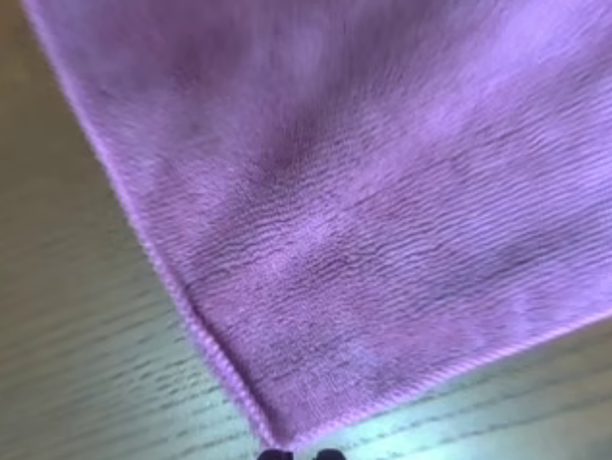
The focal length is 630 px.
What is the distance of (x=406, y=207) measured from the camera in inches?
7.38

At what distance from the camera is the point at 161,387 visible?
7.73 inches

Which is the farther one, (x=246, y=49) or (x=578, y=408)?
(x=578, y=408)

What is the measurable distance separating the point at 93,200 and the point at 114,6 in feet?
0.18

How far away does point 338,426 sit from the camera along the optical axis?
19.6 centimetres

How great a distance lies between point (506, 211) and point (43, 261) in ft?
0.46

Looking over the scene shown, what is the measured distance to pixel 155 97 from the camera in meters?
0.18

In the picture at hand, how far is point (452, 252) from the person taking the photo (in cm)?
18.9

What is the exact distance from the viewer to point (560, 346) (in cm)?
19.7

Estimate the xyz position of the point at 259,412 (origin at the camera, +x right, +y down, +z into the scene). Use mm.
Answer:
(-14, 56, 190)

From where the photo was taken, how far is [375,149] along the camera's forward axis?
0.606 ft

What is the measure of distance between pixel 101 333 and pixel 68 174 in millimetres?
50

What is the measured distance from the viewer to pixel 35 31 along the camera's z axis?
17.7 cm

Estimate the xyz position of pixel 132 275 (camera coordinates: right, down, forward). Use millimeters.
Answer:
(-53, 14, 190)

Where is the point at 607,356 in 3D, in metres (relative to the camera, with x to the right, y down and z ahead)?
(0.095, 0.040, 0.198)

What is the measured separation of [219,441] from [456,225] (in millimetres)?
102

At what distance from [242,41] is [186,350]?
0.09m

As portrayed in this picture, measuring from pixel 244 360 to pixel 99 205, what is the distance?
0.06 m

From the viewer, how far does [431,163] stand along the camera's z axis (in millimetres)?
186

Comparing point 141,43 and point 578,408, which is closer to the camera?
point 141,43

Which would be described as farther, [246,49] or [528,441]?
[528,441]
